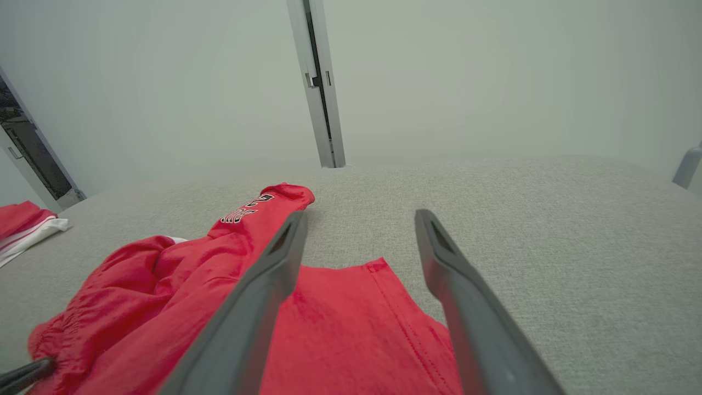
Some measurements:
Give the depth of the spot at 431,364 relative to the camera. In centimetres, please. Close to 15.4 centimetres.
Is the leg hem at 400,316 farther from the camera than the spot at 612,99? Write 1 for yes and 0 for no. 0
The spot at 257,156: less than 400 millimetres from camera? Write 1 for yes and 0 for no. 0
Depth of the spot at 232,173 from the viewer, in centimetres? The spot at 232,173 sits about 86.8 centimetres away.
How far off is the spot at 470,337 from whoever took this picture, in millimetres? I'd say 62 millimetres.
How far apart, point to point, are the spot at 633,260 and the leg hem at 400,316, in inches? That's roughly 8.8 inches.
